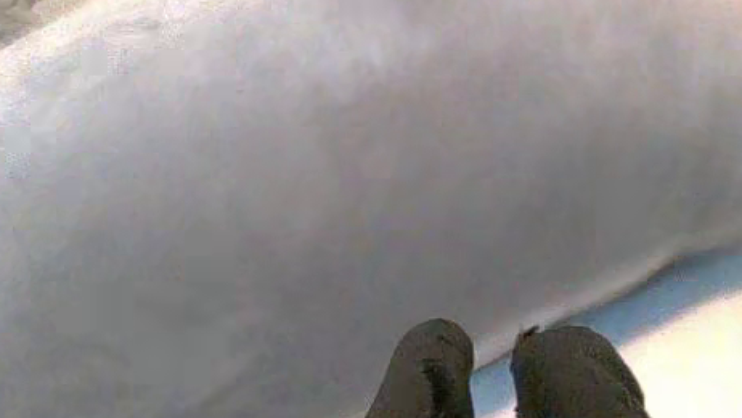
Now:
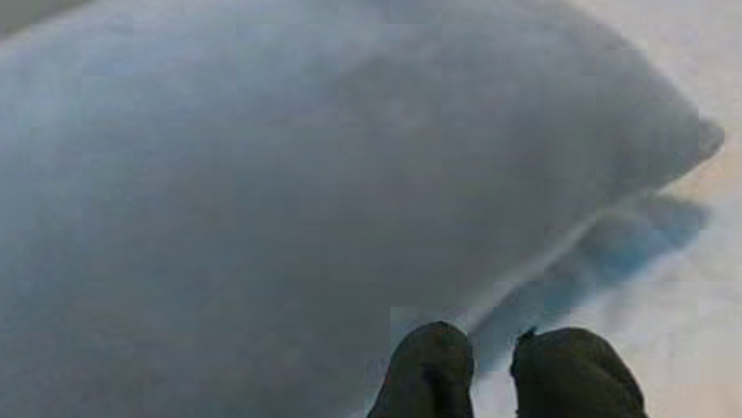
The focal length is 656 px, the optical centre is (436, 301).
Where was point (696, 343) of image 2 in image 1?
[725, 293]
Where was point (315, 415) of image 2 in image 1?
[300, 391]
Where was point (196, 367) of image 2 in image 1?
[185, 356]
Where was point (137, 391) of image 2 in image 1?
[138, 379]
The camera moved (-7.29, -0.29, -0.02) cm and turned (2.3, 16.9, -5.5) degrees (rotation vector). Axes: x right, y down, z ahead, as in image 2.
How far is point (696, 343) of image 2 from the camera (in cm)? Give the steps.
Match in image 1: (725, 293)
Lens distortion: small
Corrected for the turn = (725, 293) rotated by (-2.3, -16.9, 5.5) degrees = (514, 336)
Disparity in x = 514 - 696 = -182 px
Pixels from centre = 514 - 436 = 78 px
Depth = (focal length · move right - pixels from centre · move ahead) / disparity = (656 · (-7.29) - 78 · (-0.02)) / (-182) = (-4782.24 - (-1.56)) / (-182) = -4780.68 / (-182) = 26.3 cm
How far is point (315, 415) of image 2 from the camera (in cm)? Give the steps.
Match in image 1: (300, 391)
Lens distortion: small
Corrected for the turn = (300, 391) rotated by (-2.3, -16.9, 5.5) degrees = (66, 405)
Disparity in x = 66 - 315 = -249 px
Pixels from centre = 66 - 436 = -370 px
Depth = (focal length · move right - pixels from centre · move ahead) / disparity = (656 · (-7.29) - (-370) · (-0.02)) / (-249) = (-4782.24 - 7.4) / (-249) = -4789.64 / (-249) = 19.2 cm
